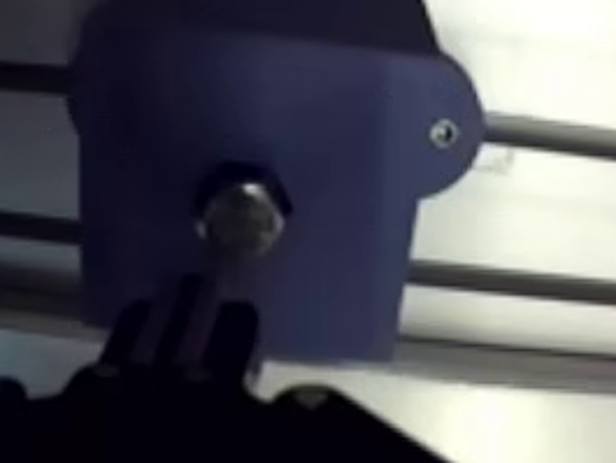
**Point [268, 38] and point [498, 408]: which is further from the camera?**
Point [498, 408].

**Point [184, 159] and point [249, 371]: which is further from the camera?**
Point [184, 159].

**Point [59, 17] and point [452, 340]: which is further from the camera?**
Point [452, 340].

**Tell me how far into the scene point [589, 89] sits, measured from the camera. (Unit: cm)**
Roughly 24.6 centimetres.

